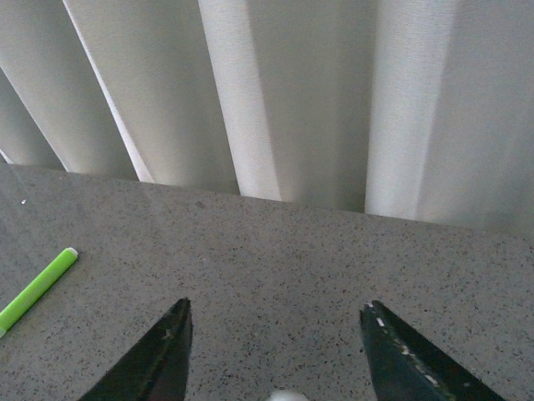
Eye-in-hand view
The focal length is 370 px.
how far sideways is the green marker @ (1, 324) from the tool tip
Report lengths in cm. Left: 22.2 centimetres.
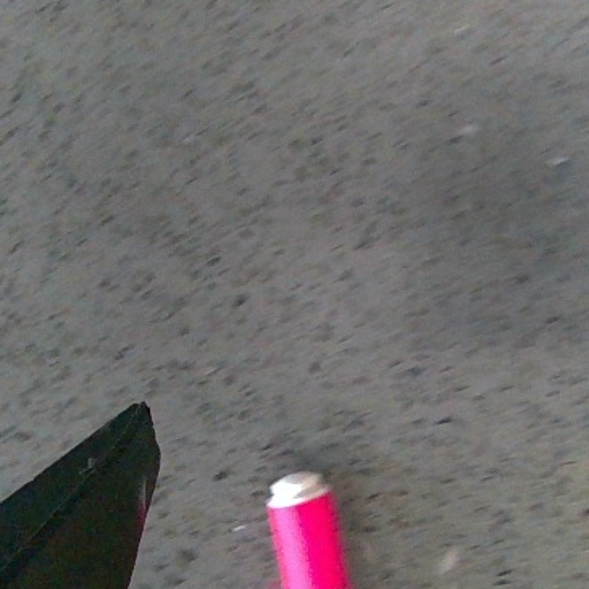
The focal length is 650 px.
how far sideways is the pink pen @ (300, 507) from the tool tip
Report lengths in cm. Left: 2.1 centimetres.
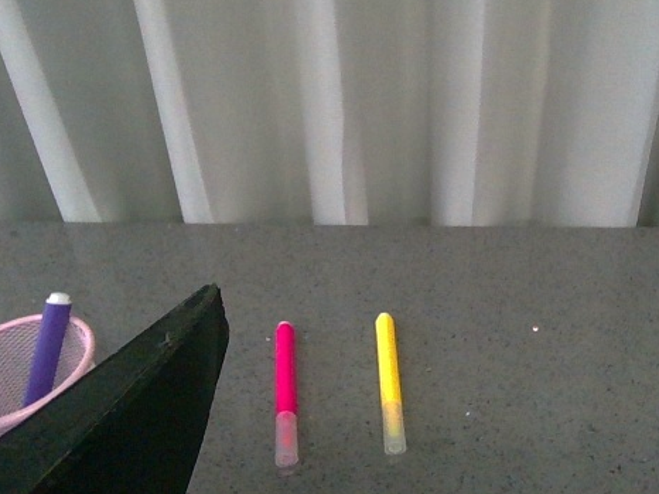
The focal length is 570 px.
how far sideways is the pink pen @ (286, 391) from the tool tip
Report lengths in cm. Left: 9.8 centimetres.
